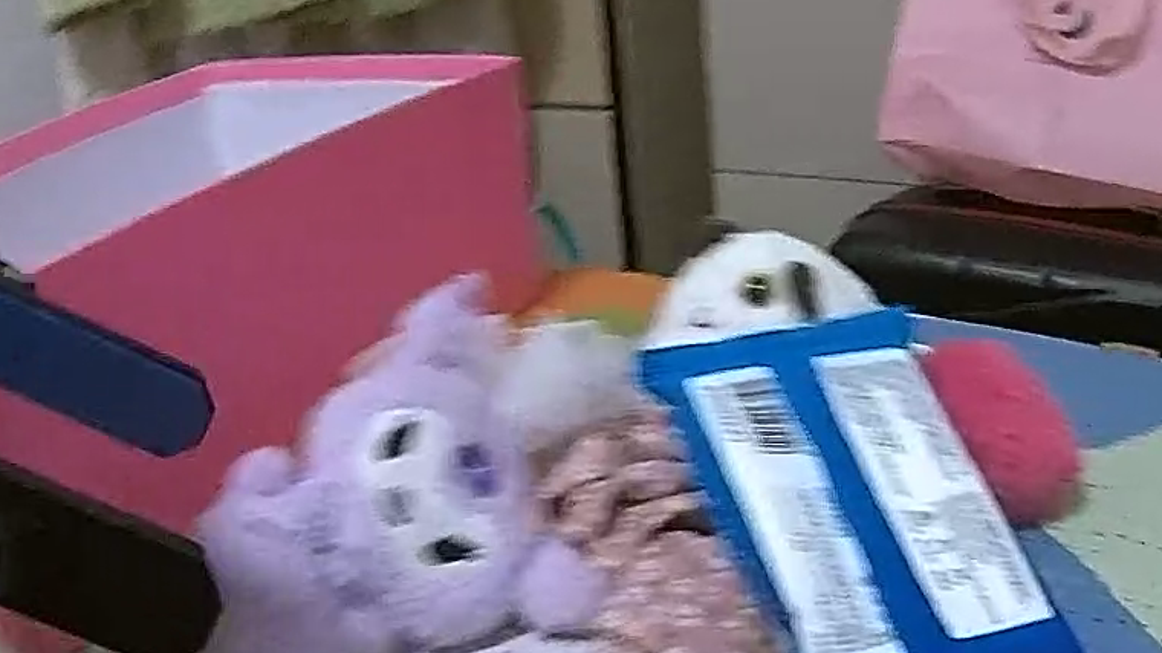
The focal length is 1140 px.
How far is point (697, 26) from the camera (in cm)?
124.1
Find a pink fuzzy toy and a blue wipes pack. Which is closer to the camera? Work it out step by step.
Pink fuzzy toy: pixel (1020, 436), depth ≈ 32.4 cm
Blue wipes pack: pixel (841, 485), depth ≈ 29.2 cm
Compare the depths: 29.2 < 32.4
Closer to the camera: blue wipes pack
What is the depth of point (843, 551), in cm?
28.0
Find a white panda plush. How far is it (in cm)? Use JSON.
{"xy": [740, 285], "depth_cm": 33.7}
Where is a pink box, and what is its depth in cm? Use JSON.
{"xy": [248, 216], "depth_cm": 33.3}
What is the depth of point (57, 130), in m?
0.449
